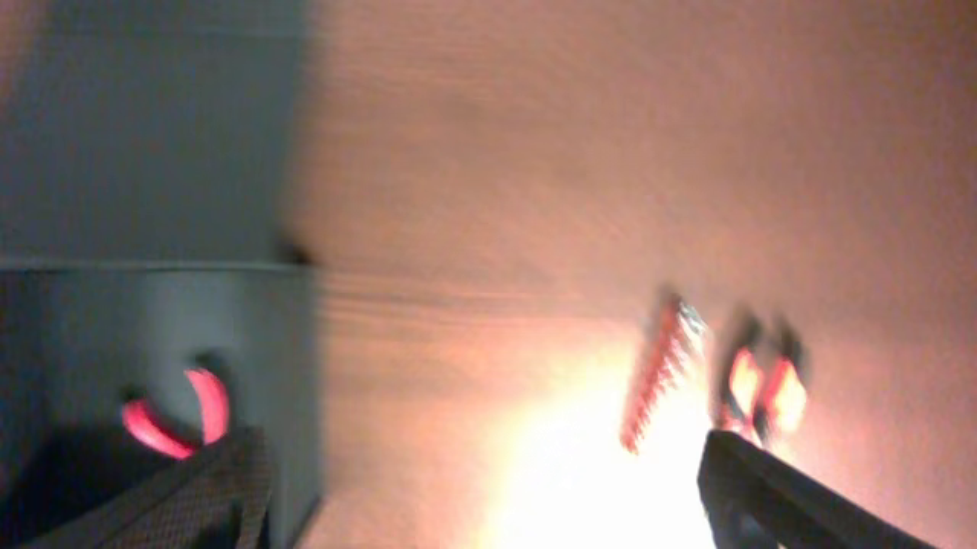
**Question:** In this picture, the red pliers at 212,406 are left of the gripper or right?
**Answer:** left

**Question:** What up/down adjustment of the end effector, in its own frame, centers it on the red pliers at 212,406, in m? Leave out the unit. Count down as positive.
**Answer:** 0.170

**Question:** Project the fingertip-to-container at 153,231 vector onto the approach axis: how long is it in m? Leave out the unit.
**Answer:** 0.198

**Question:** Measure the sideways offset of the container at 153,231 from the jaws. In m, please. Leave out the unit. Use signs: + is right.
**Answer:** -0.195

